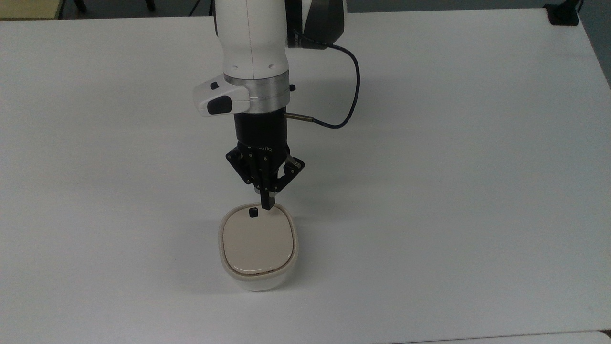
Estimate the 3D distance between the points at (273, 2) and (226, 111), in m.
0.147
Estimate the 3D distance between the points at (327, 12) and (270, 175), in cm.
24.4
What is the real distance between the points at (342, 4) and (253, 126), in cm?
20.8
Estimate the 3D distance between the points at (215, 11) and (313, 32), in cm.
13.5
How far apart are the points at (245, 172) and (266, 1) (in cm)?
26.5
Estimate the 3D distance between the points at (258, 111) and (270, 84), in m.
0.045
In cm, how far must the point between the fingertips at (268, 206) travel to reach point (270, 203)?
1.7
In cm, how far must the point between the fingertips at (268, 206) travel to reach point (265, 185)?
5.1
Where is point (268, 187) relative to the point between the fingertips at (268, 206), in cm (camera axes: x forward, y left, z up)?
-3.9, -0.4, 3.3
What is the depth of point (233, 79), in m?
0.543
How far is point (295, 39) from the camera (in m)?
0.603
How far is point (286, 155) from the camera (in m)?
0.620
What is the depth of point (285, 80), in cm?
55.8
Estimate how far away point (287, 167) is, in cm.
62.6
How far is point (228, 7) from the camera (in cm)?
49.6
